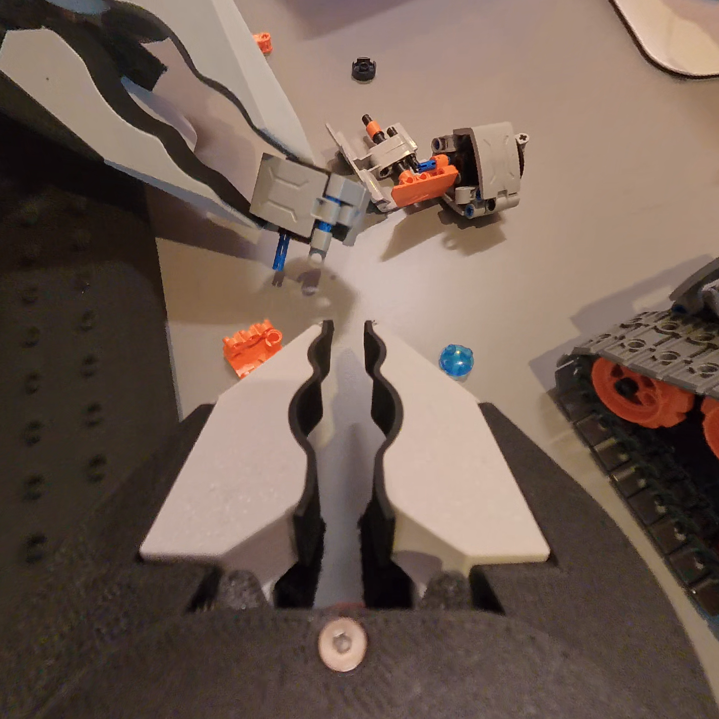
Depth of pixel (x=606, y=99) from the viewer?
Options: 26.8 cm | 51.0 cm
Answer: 26.8 cm
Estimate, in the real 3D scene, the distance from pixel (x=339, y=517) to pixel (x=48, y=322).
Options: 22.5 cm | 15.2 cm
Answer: 15.2 cm
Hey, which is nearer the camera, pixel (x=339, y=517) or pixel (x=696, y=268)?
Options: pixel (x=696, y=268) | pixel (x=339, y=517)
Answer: pixel (x=339, y=517)
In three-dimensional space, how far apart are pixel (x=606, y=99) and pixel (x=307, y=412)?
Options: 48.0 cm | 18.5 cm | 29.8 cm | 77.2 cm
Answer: 29.8 cm
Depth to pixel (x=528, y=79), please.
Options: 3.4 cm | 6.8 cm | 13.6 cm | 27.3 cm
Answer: 27.3 cm
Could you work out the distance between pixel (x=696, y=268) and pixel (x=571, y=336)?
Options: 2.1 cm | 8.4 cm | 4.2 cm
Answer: 8.4 cm
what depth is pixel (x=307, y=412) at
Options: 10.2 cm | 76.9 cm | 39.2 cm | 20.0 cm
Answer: 10.2 cm
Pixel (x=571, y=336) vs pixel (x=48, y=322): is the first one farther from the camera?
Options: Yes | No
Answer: Yes
